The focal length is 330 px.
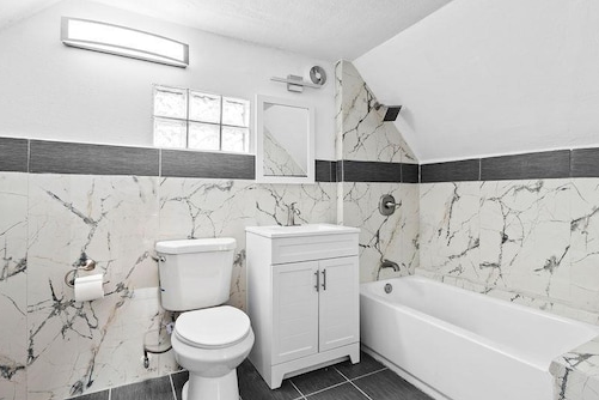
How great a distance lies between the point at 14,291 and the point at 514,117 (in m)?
3.09

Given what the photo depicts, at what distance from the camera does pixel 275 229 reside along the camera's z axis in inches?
92.5

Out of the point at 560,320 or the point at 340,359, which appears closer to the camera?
the point at 560,320

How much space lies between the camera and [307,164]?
2.65 metres

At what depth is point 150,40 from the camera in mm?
2129

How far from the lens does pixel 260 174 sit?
8.06 ft

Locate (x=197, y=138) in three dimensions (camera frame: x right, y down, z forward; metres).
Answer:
(-0.68, -0.42, 2.33)

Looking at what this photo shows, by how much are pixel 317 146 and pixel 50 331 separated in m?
2.06

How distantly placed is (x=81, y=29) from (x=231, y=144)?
1.04 meters

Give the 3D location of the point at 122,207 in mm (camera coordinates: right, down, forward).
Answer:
(-1059, 46, 2107)

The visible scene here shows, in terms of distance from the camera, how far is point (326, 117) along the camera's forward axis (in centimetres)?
275

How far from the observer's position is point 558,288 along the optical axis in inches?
75.8

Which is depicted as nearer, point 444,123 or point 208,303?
point 208,303

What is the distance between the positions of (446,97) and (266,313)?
1.95 metres

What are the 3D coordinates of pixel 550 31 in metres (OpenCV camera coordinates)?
(1.28, -0.86, 1.56)

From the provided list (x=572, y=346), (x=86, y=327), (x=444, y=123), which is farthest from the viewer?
(x=444, y=123)

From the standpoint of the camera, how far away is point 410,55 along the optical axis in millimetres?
2299

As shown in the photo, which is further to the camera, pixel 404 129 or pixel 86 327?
pixel 404 129

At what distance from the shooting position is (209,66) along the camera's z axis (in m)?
2.33

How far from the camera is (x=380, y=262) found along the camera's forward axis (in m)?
2.80

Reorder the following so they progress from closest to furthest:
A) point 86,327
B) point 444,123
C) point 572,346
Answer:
point 572,346 < point 86,327 < point 444,123

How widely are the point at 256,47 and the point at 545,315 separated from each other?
2645 millimetres

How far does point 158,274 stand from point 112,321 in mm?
353
